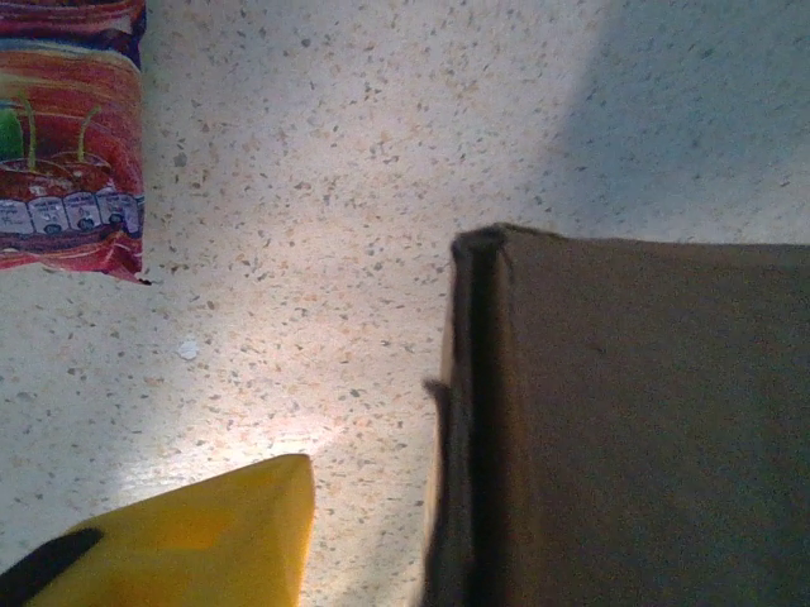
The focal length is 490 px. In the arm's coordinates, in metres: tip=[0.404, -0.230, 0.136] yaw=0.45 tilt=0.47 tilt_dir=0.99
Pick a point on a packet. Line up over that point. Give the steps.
Packet: at (63, 139)
Spot straight below the gripper: (294, 320)
Error right in the image: about -0.065 m
Error up in the image: about 0.067 m
Image right, in the arm's axes = (cos(yaw), sin(yaw)) = (cos(0.45), sin(0.45)) = (0.900, 0.435)
Image up, in the arm's axes = (-sin(yaw), cos(yaw)) = (-0.435, 0.900)
Move = error right * image right + error up * image up = -0.065 * (0.900, 0.435) + 0.067 * (-0.435, 0.900) = (-0.088, 0.032) m
Goal = tip + move = (0.404, -0.230) + (-0.088, 0.032) = (0.316, -0.198) m
Distance to move = sqrt((-0.088)^2 + 0.032^2) = 0.094 m
Lined up before the move (within 0.02 m)? 0.094 >= 0.02, so no
